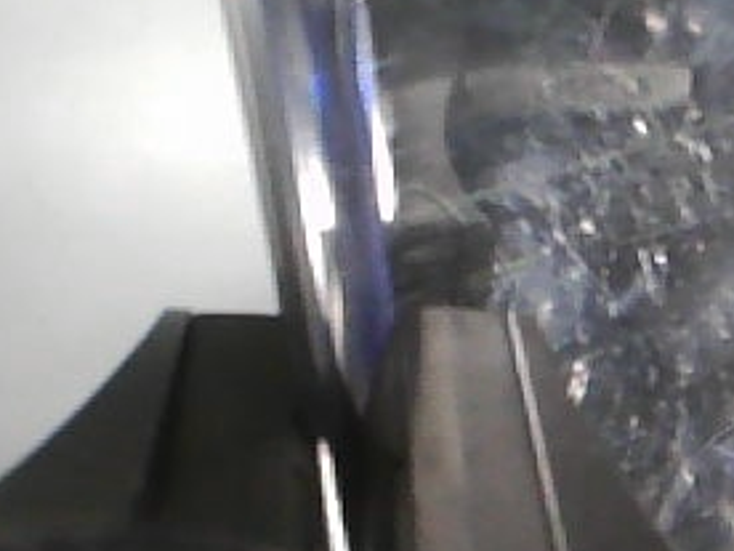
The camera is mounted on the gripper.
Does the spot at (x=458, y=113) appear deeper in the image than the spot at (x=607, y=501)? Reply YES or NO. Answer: YES
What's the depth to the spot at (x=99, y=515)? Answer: I'd say 8.6 centimeters.
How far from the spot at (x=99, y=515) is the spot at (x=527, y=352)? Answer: Close to 4.4 centimeters.
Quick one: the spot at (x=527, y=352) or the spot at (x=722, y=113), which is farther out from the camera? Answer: That's the spot at (x=722, y=113).
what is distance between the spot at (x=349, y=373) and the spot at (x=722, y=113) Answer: It's about 6.3 centimeters.
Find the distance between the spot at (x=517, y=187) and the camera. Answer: 15.4 centimeters, roughly.
